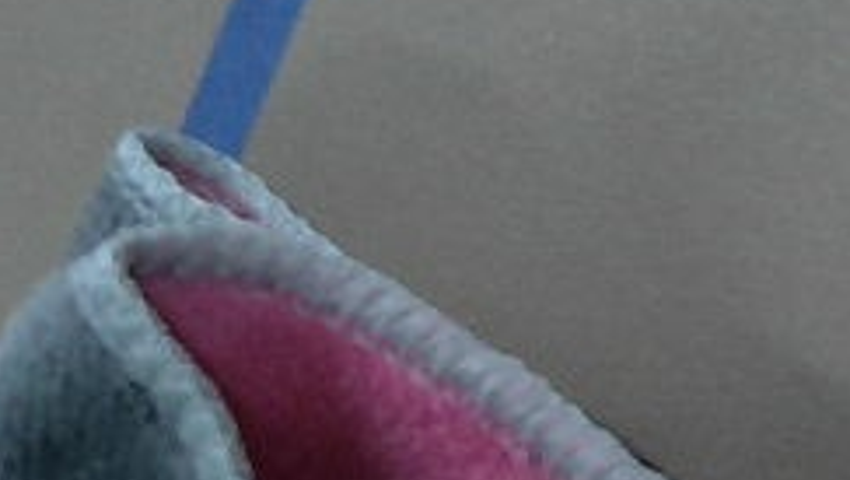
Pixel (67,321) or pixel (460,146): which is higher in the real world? pixel (67,321)
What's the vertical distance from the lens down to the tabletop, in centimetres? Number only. 16.1
